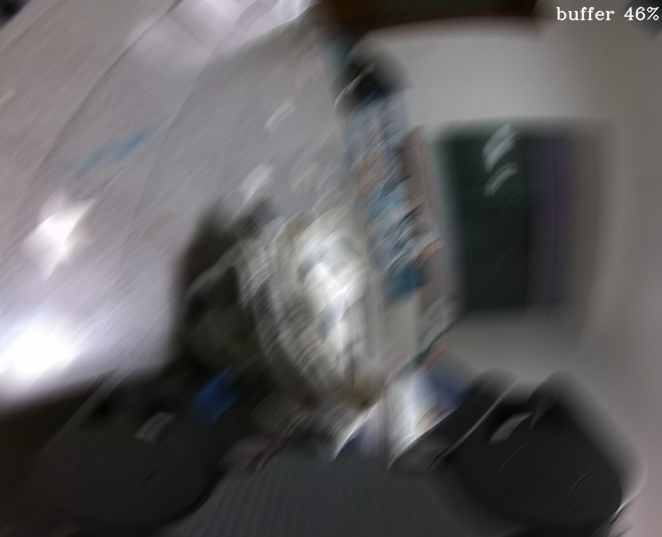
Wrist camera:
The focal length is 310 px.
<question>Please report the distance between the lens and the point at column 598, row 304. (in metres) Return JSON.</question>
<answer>{"value_m": 2.09}</answer>
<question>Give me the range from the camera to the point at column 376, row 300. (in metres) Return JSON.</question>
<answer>{"value_m": 0.61}</answer>
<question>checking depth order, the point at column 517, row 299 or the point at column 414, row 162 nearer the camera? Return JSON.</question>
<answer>{"value": "point at column 414, row 162"}</answer>
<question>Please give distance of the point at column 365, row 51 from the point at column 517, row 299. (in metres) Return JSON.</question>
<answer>{"value_m": 2.83}</answer>
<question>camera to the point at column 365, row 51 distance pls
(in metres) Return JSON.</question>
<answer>{"value_m": 1.63}</answer>
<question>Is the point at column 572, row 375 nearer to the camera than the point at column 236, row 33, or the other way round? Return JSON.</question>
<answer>{"value": "point at column 236, row 33"}</answer>
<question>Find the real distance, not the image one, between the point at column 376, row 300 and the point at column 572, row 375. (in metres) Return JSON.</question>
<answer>{"value_m": 2.61}</answer>
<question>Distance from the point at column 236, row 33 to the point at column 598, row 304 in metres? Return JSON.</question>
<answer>{"value_m": 3.21}</answer>
